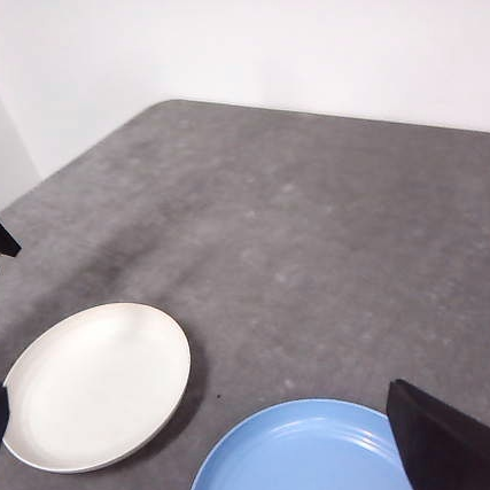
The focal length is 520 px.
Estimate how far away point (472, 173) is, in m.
0.647
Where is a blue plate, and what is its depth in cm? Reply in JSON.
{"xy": [306, 475], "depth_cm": 41.2}
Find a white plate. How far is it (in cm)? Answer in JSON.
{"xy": [100, 381], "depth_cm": 53.7}
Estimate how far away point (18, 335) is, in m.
0.628
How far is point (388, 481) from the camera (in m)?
0.396
